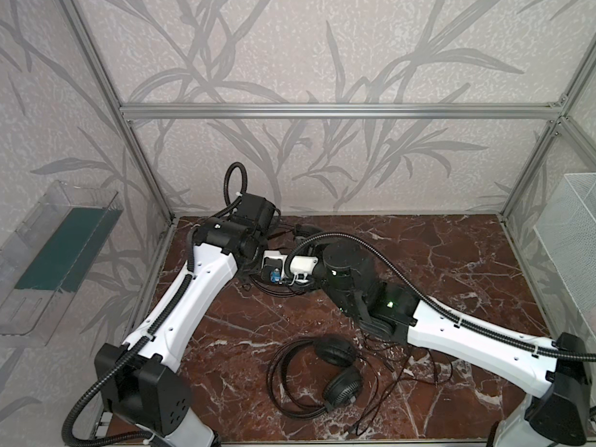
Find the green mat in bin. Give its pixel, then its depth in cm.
(79, 237), 67.8 cm
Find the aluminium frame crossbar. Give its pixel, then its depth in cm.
(131, 113), 95.6 cm
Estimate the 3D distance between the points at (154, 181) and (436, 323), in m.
0.99
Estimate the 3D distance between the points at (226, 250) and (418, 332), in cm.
30.3
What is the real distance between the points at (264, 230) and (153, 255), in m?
0.71
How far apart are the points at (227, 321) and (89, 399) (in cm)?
58.7
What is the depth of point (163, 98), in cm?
95.2
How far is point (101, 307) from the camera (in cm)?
92.1
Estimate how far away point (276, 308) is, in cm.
100.4
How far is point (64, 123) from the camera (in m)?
0.79
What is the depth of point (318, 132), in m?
1.04
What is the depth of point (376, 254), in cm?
51.2
